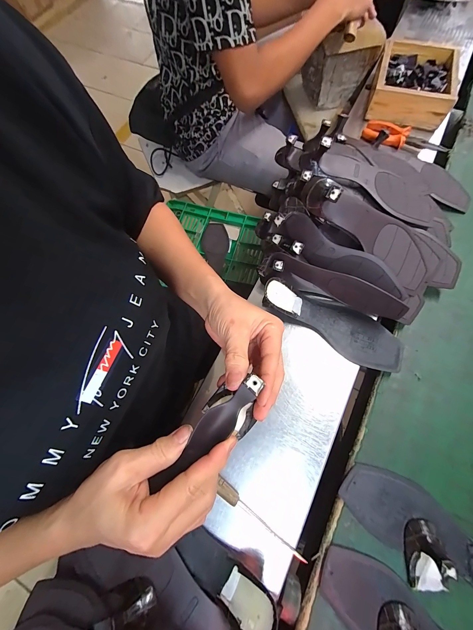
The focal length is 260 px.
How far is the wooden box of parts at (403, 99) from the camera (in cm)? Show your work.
Opposite edges: (373, 80), (457, 95)
Physical size ≈ 18.5 cm
Apparent size = √((457 - 373)² + (95 - 80)²) = 85 px
Distance from the camera = focal length × physical size / apparent size = 260 × 18.5 / 85 = 56.6 cm
